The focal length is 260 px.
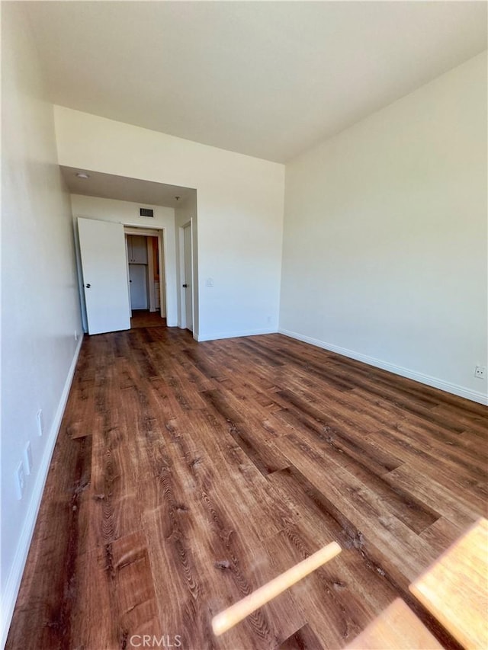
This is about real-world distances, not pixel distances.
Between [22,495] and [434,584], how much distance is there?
5.79ft

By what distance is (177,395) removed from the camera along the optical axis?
258 cm

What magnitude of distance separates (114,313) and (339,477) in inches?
191

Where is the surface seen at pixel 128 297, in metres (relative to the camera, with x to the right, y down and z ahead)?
(-2.31, -0.55, 5.25)

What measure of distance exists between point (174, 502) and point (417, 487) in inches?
54.8

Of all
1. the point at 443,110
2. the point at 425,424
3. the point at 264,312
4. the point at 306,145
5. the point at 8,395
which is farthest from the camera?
the point at 264,312

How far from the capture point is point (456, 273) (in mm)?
2605

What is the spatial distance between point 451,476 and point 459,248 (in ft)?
6.88

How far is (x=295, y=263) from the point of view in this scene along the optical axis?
4.69 meters

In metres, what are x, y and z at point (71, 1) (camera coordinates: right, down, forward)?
(-1.25, -2.35, 1.90)

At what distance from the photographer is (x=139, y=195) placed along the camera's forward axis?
4.49 meters

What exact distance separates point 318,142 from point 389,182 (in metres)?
1.47

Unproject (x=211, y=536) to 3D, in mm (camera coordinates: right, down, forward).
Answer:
(-151, 987, 1227)

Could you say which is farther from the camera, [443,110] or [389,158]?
[389,158]

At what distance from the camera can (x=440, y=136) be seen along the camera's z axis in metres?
2.62

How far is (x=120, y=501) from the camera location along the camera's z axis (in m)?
1.39

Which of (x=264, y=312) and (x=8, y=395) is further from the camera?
(x=264, y=312)

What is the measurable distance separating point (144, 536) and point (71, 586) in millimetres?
291

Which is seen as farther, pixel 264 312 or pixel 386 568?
pixel 264 312

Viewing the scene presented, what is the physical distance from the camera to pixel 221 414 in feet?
7.45

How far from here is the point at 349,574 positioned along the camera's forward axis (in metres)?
1.08

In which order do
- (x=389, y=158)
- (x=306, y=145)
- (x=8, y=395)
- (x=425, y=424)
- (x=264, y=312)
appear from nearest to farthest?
(x=8, y=395) → (x=425, y=424) → (x=389, y=158) → (x=306, y=145) → (x=264, y=312)

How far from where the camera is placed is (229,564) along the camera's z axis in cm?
111
